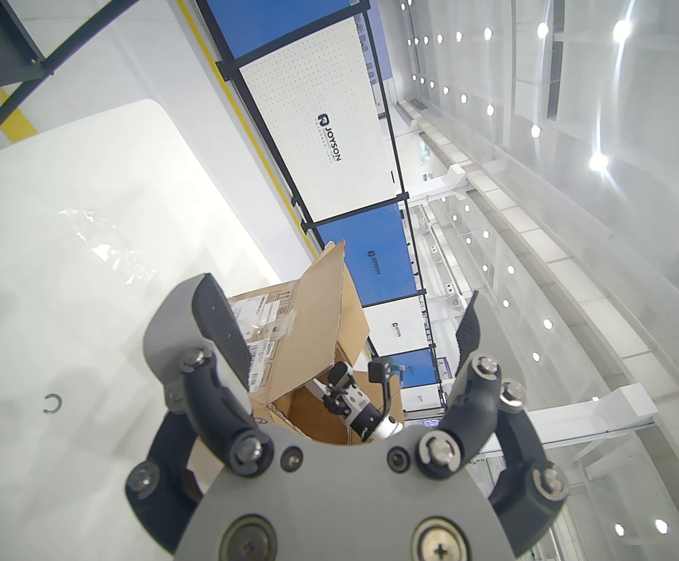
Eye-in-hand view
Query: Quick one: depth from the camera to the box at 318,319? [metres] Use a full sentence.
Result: The distance from the camera to the box at 318,319 is 0.31m.
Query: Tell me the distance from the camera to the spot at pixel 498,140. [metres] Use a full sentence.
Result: By my estimate, the spot at pixel 498,140 is 5.90m from the camera.
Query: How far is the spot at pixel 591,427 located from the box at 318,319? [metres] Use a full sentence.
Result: Taking depth into account, the spot at pixel 591,427 and the box at 318,319 are 6.32m apart.
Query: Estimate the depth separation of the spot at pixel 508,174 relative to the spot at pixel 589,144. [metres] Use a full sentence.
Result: The camera's distance to the spot at pixel 508,174 is greater than its distance to the spot at pixel 589,144 by 1.95m.
